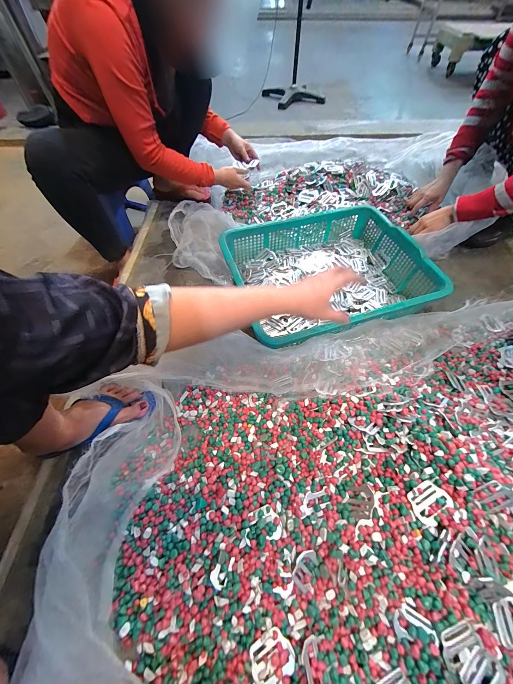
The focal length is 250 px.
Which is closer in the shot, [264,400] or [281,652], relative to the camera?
[281,652]

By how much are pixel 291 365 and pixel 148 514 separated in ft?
1.26

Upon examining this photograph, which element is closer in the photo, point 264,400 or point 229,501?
point 229,501

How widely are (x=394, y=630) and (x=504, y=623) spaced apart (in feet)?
0.51

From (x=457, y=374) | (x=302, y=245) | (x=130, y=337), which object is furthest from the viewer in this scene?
(x=302, y=245)

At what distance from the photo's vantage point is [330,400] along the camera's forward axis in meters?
0.50

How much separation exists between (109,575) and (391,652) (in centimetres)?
40.9

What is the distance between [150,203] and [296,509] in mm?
1097

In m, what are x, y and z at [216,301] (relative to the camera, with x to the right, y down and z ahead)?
(-0.052, -0.052, 0.328)

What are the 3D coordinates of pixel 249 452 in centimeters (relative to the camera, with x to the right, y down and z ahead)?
(-1.3, 20.9, 47.9)

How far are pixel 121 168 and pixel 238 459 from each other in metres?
0.98

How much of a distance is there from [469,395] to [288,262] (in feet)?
1.78

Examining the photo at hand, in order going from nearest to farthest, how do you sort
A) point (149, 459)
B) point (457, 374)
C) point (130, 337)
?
point (130, 337), point (149, 459), point (457, 374)

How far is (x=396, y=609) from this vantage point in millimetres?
354

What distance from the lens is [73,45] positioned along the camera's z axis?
1.806 ft

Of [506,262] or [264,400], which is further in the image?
[506,262]

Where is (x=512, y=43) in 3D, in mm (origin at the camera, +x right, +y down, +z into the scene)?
(698, -814, 691)

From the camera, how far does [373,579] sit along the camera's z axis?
371mm

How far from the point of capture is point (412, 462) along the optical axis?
427 millimetres

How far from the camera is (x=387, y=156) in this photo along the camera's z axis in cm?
121.5

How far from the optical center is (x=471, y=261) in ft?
2.69

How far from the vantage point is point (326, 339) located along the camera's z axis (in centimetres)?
57.4

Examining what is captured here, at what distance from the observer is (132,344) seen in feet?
0.90
